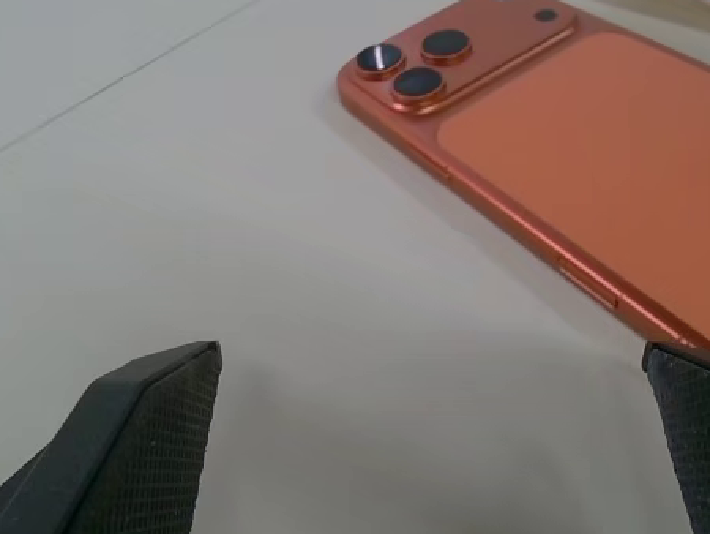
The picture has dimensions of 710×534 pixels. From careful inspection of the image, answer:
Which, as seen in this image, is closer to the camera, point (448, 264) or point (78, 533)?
point (78, 533)

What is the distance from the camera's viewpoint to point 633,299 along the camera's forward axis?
125 millimetres

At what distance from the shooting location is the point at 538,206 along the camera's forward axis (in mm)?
146

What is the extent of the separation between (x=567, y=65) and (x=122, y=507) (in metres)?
0.168

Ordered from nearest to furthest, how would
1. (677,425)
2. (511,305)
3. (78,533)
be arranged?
(78,533) → (677,425) → (511,305)

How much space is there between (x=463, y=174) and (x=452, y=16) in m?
0.074

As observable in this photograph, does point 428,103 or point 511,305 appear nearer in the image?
point 511,305

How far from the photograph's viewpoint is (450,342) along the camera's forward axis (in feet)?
0.435

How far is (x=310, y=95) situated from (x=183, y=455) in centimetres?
14.8

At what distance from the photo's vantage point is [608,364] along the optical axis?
0.400 ft

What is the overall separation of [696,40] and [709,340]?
0.117m

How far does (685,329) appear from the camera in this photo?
118 millimetres

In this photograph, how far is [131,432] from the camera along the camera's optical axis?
68mm

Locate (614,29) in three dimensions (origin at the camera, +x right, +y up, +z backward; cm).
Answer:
(7.8, 7.2, -18.9)

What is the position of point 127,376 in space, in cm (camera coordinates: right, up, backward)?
(-2.8, -1.4, -7.8)

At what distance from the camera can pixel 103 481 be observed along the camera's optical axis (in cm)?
6.1

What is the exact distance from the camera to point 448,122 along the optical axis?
175 millimetres

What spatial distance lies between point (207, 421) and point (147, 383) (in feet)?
0.070

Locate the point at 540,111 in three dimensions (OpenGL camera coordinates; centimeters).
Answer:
(5.0, 4.2, -17.0)

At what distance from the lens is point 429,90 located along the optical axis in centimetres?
18.0

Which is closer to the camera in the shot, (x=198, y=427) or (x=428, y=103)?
(x=198, y=427)

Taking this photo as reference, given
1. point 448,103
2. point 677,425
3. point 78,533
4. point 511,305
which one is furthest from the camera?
point 448,103

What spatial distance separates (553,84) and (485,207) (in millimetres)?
49
